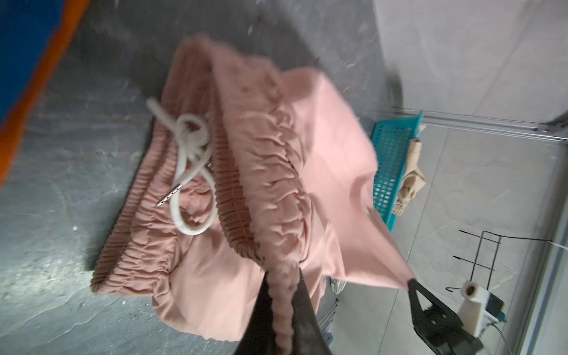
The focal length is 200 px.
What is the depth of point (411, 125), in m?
0.490
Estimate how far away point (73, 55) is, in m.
0.095
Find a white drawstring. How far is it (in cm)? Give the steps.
Position in the image: (190, 144)
Opposite edges: (178, 117), (189, 235)
Apparent size = √((189 − 178)² + (235 − 117)²) = 119 px
Physical size ≈ 7.7 cm
Distance from the camera = focal length × physical size ÷ apparent size = 200 × 7.7 ÷ 119 = 12.9 cm
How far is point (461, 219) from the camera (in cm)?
64.1
